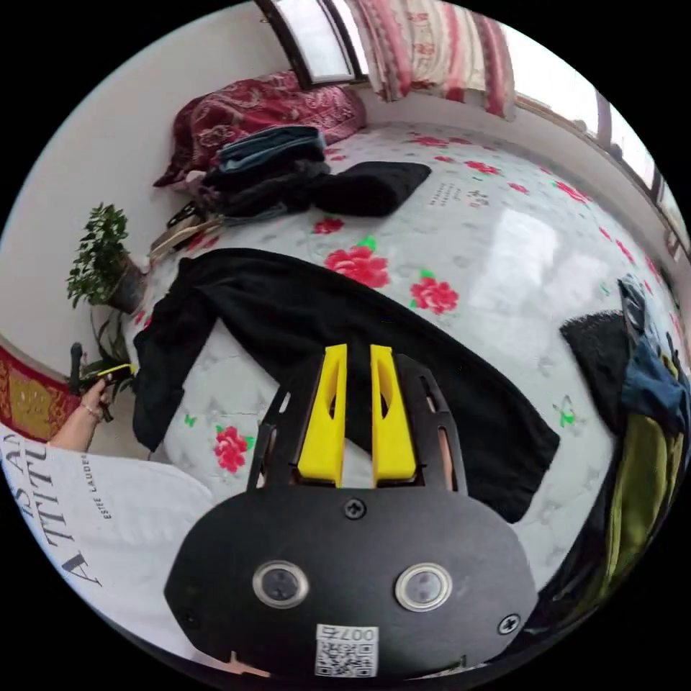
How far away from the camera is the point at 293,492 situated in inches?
1.90

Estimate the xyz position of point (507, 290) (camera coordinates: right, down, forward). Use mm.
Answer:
(301, -119, 298)

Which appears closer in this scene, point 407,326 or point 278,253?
point 407,326

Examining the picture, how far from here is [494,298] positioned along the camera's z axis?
0.299 meters

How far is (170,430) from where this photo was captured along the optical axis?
1.164ft

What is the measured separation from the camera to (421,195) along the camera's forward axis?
0.447 m

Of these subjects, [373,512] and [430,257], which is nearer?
[373,512]

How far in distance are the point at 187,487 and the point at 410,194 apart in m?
0.892

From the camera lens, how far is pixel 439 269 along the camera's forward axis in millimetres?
344

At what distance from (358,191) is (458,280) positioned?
319 millimetres

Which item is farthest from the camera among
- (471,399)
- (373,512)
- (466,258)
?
(466,258)

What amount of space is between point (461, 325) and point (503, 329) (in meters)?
0.077

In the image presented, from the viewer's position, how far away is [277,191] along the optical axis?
18.93 inches

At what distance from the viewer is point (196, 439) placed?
0.334 meters

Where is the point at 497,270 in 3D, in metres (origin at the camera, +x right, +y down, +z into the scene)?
(0.302, -0.167, 0.317)

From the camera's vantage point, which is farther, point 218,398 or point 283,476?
point 218,398

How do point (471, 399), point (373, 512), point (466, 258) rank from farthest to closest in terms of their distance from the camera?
1. point (466, 258)
2. point (471, 399)
3. point (373, 512)

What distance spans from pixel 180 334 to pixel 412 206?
0.684 m

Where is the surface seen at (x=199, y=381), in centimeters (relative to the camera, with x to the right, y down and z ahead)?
(-33.0, 6.2, 38.1)

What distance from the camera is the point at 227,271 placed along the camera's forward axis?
0.446m

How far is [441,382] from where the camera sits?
0.876ft

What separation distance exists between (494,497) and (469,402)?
0.137m

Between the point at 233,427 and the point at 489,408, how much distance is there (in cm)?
42.2
